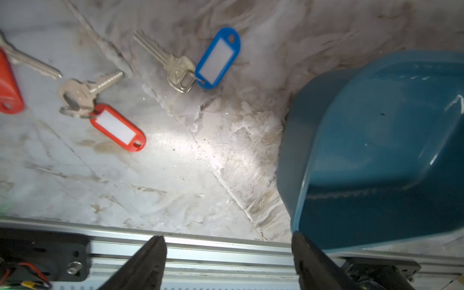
What's the actual width across the red-tagged key located at column 110, row 123 (centimeters)?
Answer: The span of the red-tagged key located at column 110, row 123 from edge to edge is 2.3 cm.
I'm about to grab the blue-tagged key located at column 221, row 53. How wide is it (centimeters)?
Answer: The blue-tagged key located at column 221, row 53 is approximately 2.2 cm in width.
I want to know how far the red-tagged key located at column 110, row 123 is from the camera. I need it in centimeters.
Answer: Relative to the camera, the red-tagged key located at column 110, row 123 sits at a depth of 14.4 cm.
